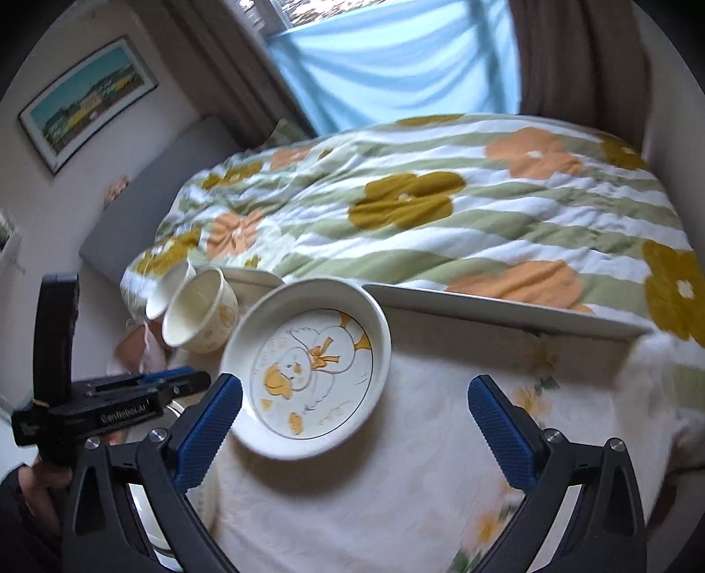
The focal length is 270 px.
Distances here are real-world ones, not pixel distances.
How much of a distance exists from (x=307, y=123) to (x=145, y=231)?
0.993m

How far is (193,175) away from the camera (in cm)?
110.6

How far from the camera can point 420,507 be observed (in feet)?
0.473

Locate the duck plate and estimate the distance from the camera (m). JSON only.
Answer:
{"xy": [309, 366], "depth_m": 0.245}

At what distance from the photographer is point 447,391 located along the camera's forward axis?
0.616ft

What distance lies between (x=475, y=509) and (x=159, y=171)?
1515 millimetres

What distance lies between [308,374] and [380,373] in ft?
0.246

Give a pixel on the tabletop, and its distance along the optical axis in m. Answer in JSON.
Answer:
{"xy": [441, 441], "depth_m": 0.168}

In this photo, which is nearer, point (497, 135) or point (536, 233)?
point (536, 233)

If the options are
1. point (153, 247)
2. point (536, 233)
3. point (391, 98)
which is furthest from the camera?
point (391, 98)

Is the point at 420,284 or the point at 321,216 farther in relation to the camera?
the point at 321,216

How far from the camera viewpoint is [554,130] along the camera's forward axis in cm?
54.7

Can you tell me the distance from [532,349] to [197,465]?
0.720ft

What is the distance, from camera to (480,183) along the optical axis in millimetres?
558

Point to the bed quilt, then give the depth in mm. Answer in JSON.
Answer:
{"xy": [441, 212], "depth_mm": 545}

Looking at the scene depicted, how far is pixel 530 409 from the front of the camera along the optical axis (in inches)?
6.03

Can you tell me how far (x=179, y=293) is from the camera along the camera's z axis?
31.2 cm

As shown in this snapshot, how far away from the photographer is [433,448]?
0.550ft

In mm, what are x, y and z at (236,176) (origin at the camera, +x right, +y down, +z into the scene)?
(-513, -540, 1031)

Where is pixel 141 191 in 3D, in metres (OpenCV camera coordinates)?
(-0.979, -0.500, 0.889)
